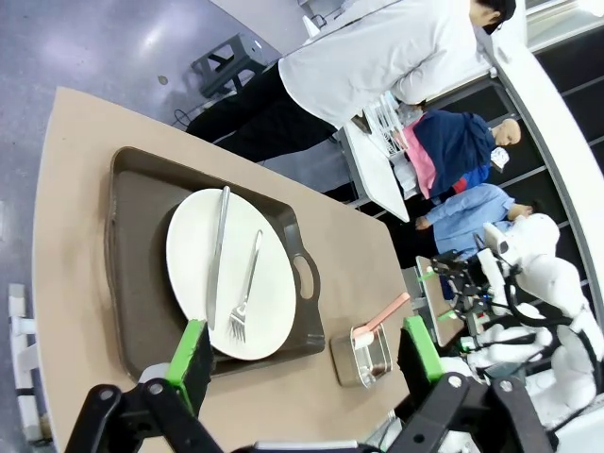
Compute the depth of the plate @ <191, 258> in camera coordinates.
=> 0.429 meters.
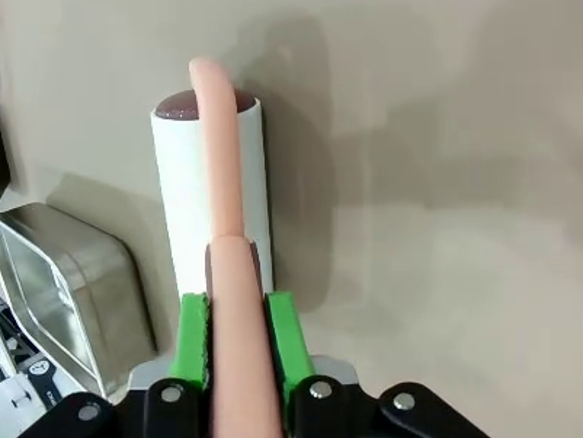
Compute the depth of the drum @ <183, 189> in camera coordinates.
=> 0.191 meters.
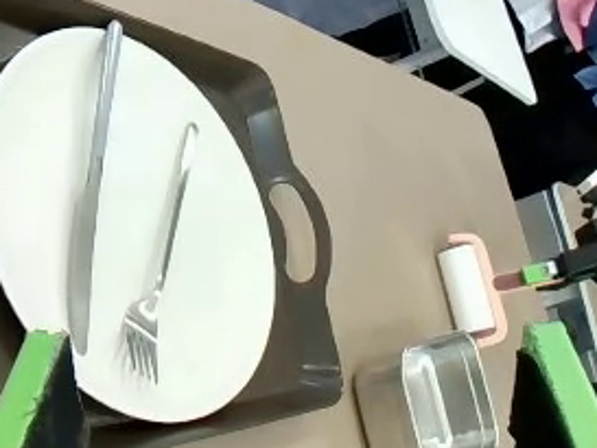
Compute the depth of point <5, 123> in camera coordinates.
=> 0.419 meters.
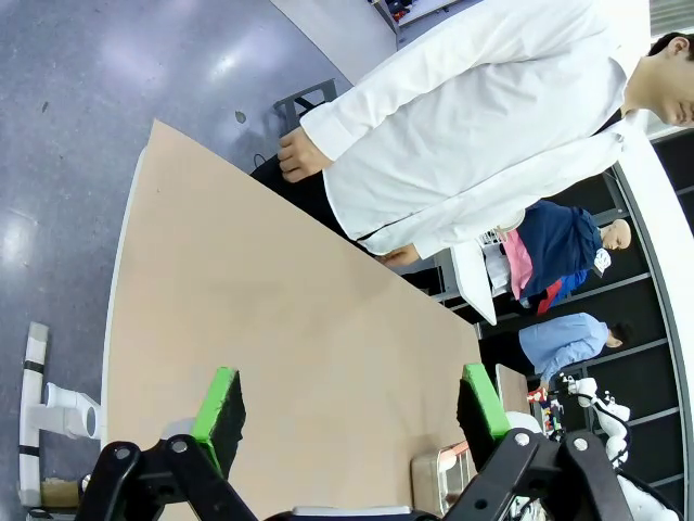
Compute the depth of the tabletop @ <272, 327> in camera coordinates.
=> 0.440 meters.
